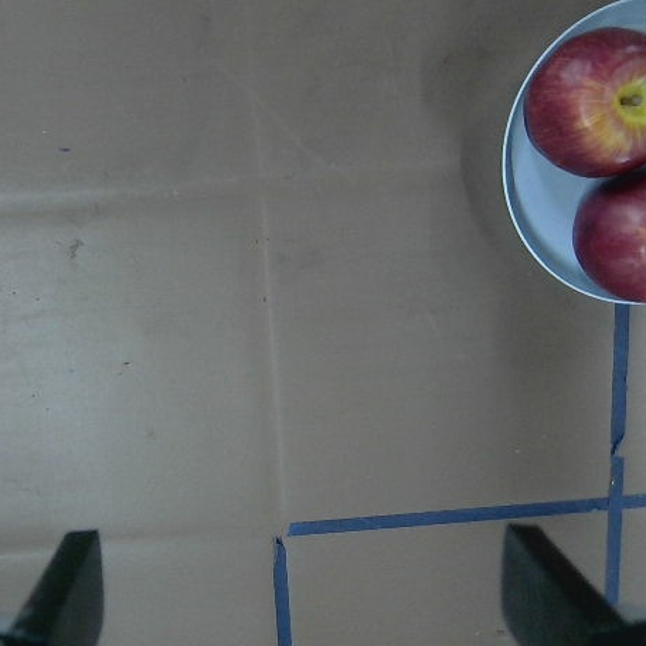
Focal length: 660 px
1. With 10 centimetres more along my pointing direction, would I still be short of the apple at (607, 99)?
Yes.
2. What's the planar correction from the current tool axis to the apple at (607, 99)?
170 millimetres right and 146 millimetres up.
